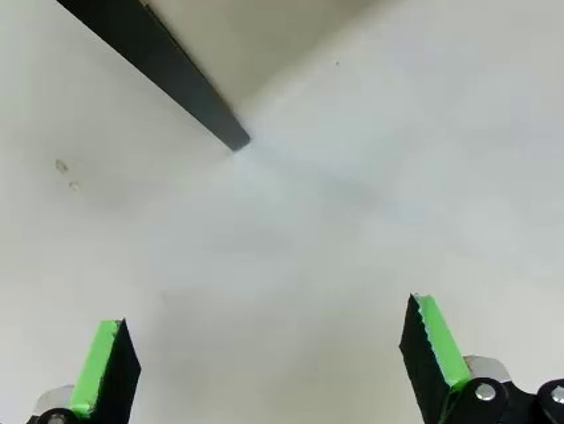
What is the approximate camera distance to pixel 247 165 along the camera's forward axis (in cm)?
23.8

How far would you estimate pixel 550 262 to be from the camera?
0.224 meters

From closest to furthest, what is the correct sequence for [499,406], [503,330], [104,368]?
[499,406] < [104,368] < [503,330]

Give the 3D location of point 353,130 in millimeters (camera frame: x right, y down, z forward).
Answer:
(36, -40, 234)

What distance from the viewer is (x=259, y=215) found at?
0.236 meters

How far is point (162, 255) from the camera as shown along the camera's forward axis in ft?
0.785

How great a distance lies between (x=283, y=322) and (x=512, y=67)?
0.180 metres

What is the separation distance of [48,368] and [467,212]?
0.797 ft

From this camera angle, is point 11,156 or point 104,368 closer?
point 104,368

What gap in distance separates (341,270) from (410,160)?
0.211 feet

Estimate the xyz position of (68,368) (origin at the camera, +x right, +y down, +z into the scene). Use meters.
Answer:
(-0.119, 0.088, 0.240)

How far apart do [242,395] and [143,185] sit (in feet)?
0.394

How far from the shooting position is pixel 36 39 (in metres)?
0.251

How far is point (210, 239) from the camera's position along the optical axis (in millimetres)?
238

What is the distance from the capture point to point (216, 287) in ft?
0.776

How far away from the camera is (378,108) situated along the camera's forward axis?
9.20 inches

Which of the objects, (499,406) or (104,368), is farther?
(104,368)

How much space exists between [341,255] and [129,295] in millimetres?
112

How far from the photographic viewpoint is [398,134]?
233 mm

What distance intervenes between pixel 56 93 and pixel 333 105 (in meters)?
0.156

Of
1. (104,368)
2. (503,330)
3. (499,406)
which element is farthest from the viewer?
(503,330)

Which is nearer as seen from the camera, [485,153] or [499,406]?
[499,406]

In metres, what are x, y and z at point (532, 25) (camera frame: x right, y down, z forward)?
(0.140, -0.102, 0.227)
